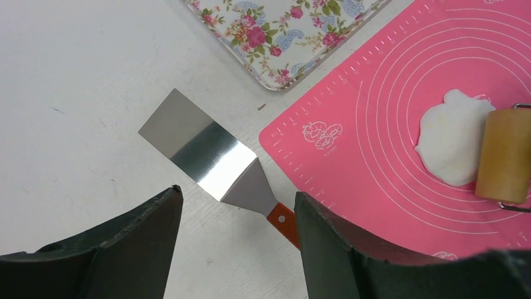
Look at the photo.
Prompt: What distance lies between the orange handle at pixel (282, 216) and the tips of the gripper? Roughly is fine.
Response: About 15cm.

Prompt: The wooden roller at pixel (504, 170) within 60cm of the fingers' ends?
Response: Yes.

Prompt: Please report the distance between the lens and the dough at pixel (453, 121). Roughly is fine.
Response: About 33cm.

